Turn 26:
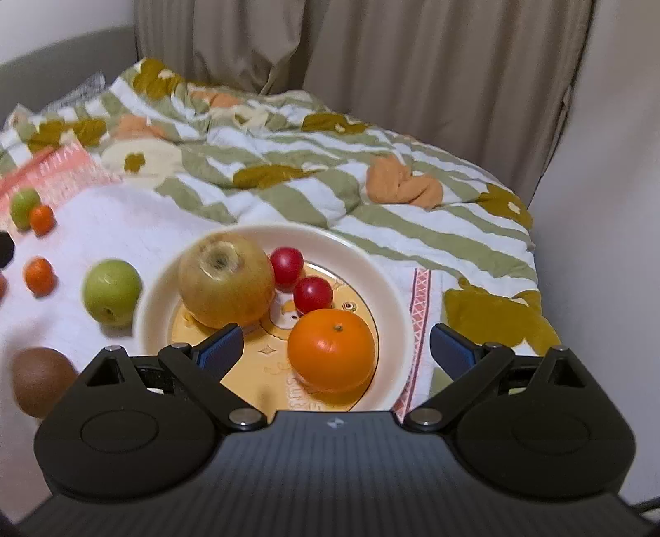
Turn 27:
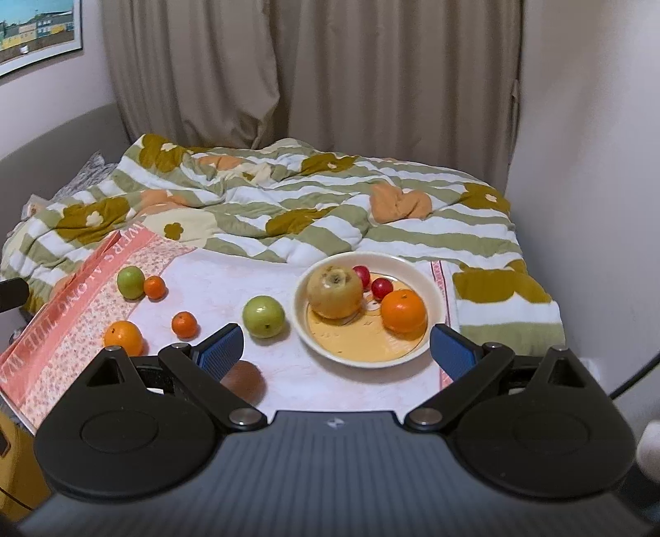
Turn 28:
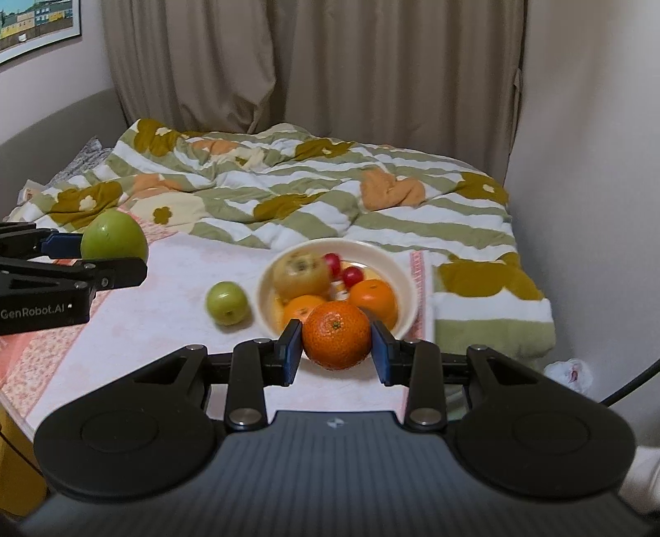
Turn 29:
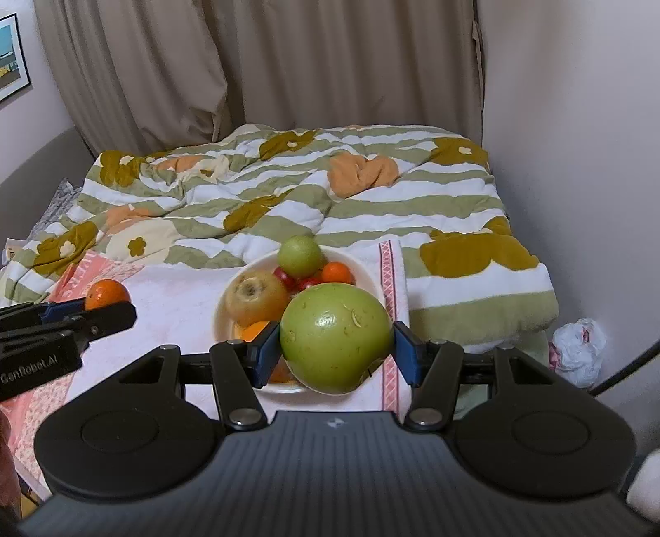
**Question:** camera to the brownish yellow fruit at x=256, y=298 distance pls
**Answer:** 31.7 cm

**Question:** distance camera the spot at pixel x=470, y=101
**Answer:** 109.4 cm

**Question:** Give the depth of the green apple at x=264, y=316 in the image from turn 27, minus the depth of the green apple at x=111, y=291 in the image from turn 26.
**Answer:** 17.8 cm

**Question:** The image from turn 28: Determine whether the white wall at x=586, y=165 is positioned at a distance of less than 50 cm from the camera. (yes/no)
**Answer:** no

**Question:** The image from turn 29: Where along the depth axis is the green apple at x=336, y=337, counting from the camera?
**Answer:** 11.1 cm

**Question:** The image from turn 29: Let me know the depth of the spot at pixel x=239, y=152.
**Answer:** 112.2 cm

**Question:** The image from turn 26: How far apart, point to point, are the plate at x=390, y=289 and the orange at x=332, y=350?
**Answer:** 8.3 cm

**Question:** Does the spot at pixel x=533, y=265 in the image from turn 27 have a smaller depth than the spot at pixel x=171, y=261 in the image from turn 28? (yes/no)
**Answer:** no

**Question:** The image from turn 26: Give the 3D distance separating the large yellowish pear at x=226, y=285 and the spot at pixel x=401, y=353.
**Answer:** 12.7 cm

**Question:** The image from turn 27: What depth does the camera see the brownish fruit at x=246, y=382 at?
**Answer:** 29.8 cm

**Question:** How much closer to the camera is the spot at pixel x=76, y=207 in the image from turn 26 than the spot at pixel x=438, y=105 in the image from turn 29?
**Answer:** 96.1 cm

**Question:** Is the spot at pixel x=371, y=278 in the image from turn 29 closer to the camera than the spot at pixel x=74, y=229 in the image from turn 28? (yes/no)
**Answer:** yes

